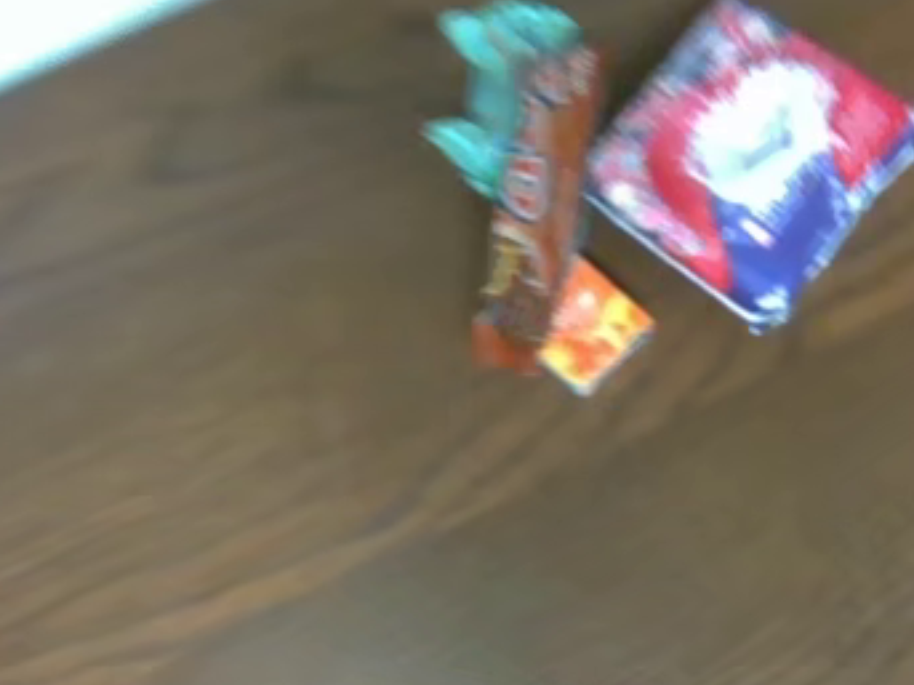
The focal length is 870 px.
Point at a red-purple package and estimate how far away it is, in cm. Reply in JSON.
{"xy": [755, 145], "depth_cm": 41.9}
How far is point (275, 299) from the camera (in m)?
0.479
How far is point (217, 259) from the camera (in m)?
0.484
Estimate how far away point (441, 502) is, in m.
0.459
